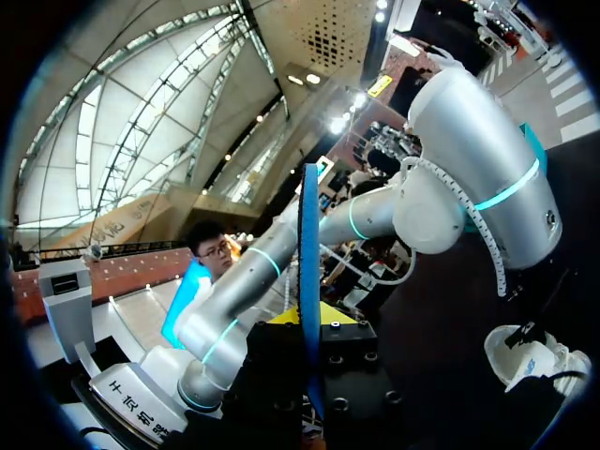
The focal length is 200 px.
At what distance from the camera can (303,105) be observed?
5.74 meters

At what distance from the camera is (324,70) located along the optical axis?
192.57 inches

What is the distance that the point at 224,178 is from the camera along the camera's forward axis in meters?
5.75

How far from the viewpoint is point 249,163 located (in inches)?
245.72

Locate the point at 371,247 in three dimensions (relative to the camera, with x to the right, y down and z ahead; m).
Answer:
(0.844, 0.235, 2.764)

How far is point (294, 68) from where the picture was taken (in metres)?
5.07

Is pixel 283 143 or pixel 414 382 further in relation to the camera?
pixel 283 143

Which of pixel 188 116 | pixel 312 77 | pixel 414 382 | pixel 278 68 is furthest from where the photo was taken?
pixel 312 77

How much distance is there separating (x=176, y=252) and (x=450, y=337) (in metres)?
4.41

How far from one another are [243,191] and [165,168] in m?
3.03

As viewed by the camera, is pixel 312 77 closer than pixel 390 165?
No

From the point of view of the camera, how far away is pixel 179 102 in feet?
10.44

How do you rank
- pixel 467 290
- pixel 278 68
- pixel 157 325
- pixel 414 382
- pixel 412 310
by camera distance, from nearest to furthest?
pixel 414 382
pixel 467 290
pixel 412 310
pixel 157 325
pixel 278 68

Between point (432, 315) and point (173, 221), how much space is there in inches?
232.57

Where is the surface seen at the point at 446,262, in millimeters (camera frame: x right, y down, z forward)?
(487, 118, 596)

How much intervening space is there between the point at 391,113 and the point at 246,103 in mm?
4371

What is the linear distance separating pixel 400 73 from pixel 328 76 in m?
2.35

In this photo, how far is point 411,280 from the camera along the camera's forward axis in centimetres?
76.2

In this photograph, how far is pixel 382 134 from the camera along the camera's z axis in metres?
3.88

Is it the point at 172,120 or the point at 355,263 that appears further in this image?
the point at 172,120

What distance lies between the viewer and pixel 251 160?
20.456 ft

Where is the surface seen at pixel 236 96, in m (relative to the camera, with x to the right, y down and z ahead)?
(-2.166, -3.813, 4.334)

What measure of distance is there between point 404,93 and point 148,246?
26.970ft
